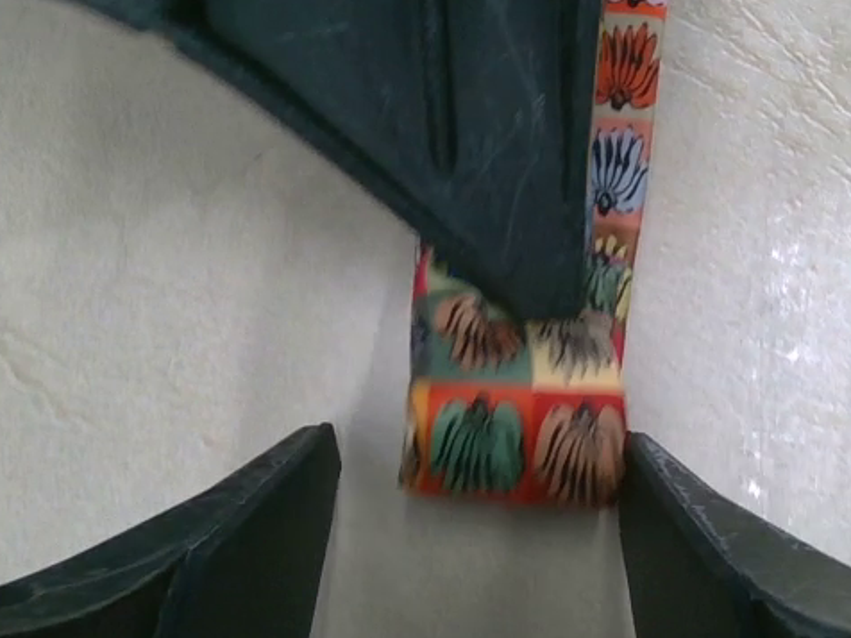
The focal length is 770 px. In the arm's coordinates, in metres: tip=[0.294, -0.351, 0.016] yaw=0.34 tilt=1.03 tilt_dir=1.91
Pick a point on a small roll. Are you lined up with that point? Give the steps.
Small roll: pixel (517, 442)
Going straight down, the gripper lands at: (473, 448)
Offset right in the image ~ 0.009 m
Offset up in the image ~ 0.001 m
Image right, in the arm's axes = (cos(yaw), sin(yaw)) = (cos(0.34), sin(0.34)) = (0.943, 0.333)
Image up, in the arm's axes = (-sin(yaw), cos(yaw)) = (-0.333, 0.943)
Move = offset right * image right + offset up * image up = 0.009 * (0.943, 0.333) + 0.001 * (-0.333, 0.943) = (0.008, 0.004) m
Target = tip + move = (0.294, -0.351) + (0.008, 0.004) = (0.302, -0.347) m
Distance to move = sqrt(0.008**2 + 0.004**2) = 0.009 m
Lined up (within 0.02 m)? 0.009 < 0.02, so yes
